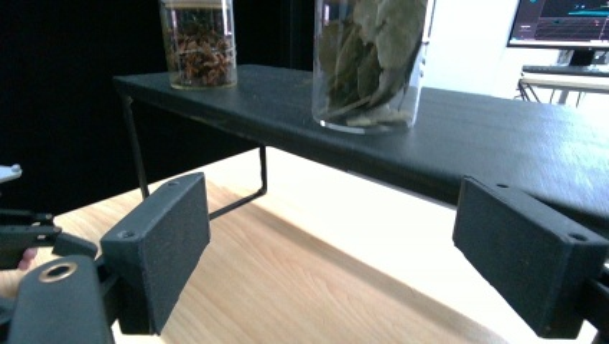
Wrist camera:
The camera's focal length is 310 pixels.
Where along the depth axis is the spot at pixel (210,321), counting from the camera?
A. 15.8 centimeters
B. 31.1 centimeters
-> B
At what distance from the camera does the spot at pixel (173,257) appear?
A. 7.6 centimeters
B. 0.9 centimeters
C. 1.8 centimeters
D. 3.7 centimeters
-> A
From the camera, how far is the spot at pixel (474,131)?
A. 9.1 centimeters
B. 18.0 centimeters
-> B
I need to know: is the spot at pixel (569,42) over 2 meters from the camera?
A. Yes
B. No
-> B
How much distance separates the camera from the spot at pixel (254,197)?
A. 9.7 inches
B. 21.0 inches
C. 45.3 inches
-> B
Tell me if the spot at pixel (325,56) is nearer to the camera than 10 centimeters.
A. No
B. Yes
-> A
